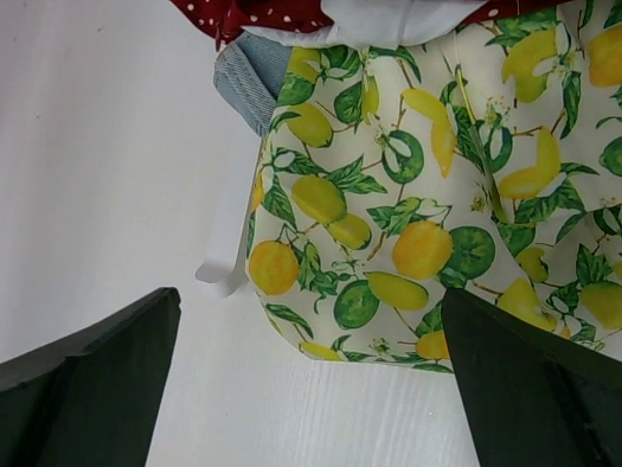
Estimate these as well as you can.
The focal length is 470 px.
Input: The spot at (254, 358) or the lemon-print cloth at pixel (453, 234), which one's closer?
Output: lemon-print cloth at pixel (453, 234)
Input: What's the z-distance of the spot at (320, 389) from the camera? In mm, please.
Output: 312
Input: Which is further into the scene, the spot at (546, 243) or the spot at (154, 106)?
Output: spot at (154, 106)
Input: I want to know how far the spot at (487, 206) is from the camera. In mm, please.
Output: 159
Input: How much distance separates the camera from the spot at (351, 389)? In mm, please.
Output: 304
Input: Check whether the distance from the camera to the spot at (88, 360) exceeds 60 mm. Return a boolean.
Output: true
Input: How far is the lemon-print cloth at pixel (453, 234) to the spot at (487, 206)? In mm, please.
Output: 15
